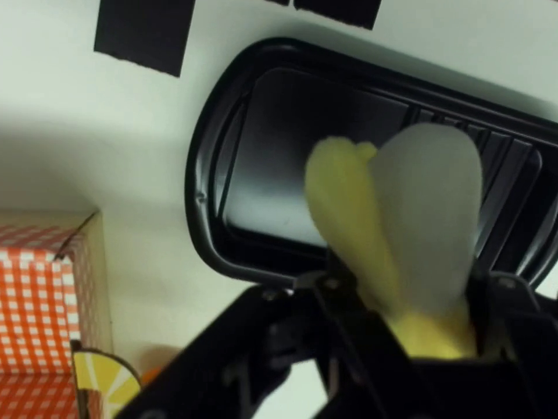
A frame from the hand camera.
In camera coordinates, the black tray at pixel x=281, y=168 has a depth of 28.1 cm.
Of pixel x=3, y=283 and pixel x=43, y=233, the one farther from the camera is pixel x=3, y=283.
Between pixel x=384, y=315 and pixel x=389, y=75, the one that lies farther from the camera is pixel x=389, y=75.
The range from the camera to pixel x=433, y=361 is 9.5 cm.
Along the camera's viewing axis, pixel x=201, y=108 is 27.0 cm out.
